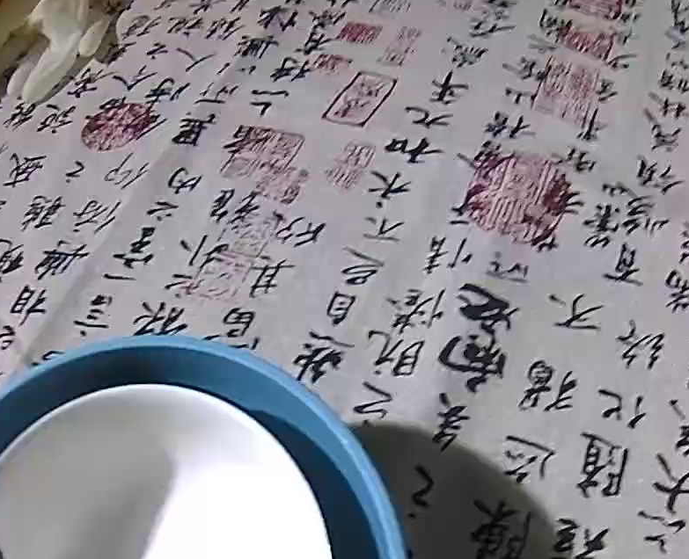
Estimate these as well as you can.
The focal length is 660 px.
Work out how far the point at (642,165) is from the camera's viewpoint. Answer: It's about 30 cm away.
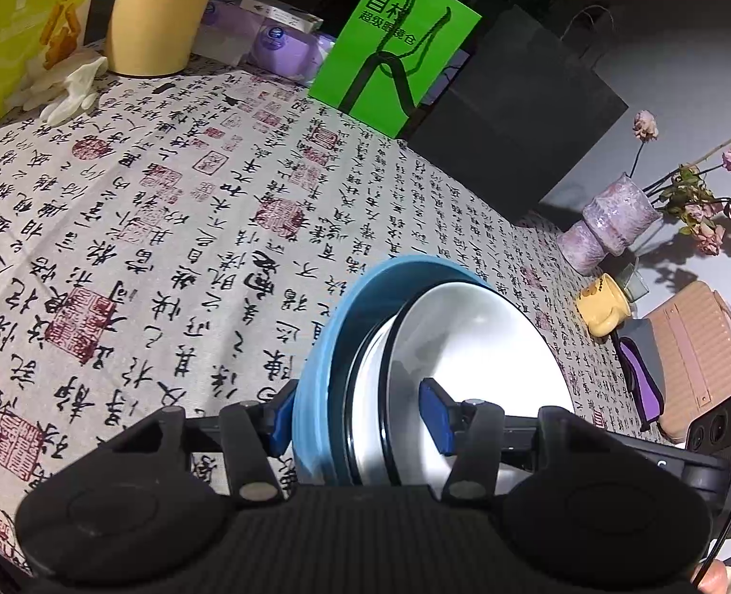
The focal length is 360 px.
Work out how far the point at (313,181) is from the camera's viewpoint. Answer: It's about 39 cm away.
